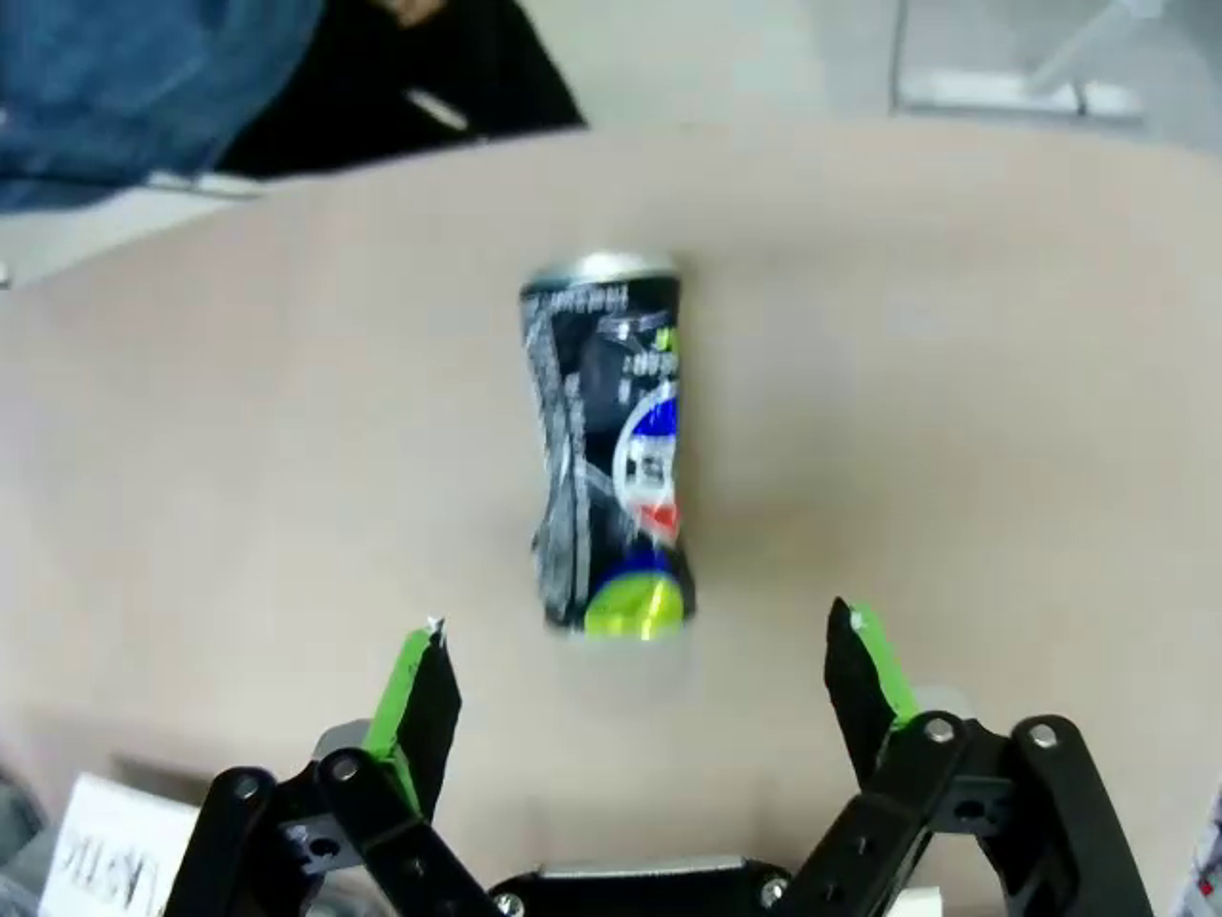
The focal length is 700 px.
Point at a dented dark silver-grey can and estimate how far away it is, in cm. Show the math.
Location: (610, 463)
Edge pixels: (597, 255), (617, 634)
Apparent size = √((617 - 597)² + (634 - 255)²) = 380 px
Physical size ≈ 11.1 cm
Distance = focal length · physical size / apparent size = 700 · 11.1 / 380 = 20.4 cm
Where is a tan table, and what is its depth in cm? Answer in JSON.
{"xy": [993, 383], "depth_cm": 21.7}
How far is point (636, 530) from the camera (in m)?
0.201
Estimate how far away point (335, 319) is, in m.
0.257
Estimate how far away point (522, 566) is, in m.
0.257
